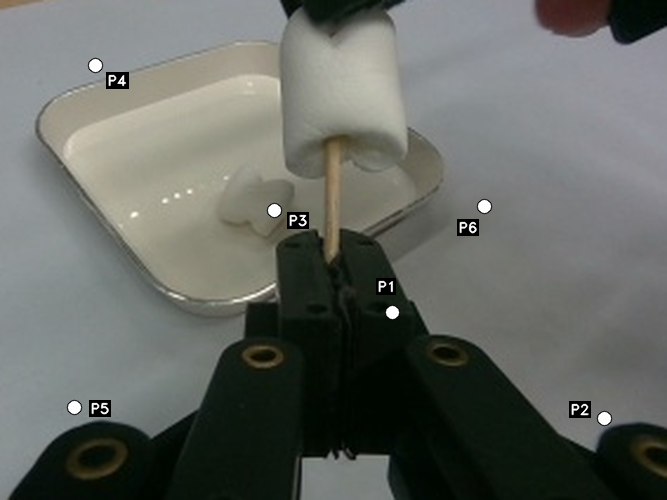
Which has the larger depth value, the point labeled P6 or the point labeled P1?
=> The point labeled P6.
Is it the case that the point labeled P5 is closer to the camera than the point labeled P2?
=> Yep.
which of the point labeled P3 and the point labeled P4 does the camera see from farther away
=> The point labeled P4.
